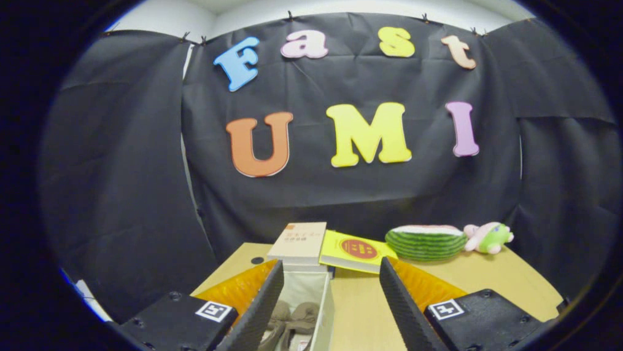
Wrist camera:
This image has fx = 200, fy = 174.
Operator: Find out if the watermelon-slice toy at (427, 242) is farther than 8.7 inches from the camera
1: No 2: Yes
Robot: 2
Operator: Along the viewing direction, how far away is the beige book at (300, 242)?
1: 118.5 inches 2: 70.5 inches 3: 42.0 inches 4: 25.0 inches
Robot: 4
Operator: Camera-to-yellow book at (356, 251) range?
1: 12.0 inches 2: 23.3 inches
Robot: 2
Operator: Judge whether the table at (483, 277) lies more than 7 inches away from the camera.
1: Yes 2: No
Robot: 1
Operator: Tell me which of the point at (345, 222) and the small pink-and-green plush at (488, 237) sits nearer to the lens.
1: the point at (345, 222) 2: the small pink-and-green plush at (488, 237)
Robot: 2
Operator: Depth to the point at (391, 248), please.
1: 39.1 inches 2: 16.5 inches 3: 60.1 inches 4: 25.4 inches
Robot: 4
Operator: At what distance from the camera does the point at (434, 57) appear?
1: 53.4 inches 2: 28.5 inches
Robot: 2
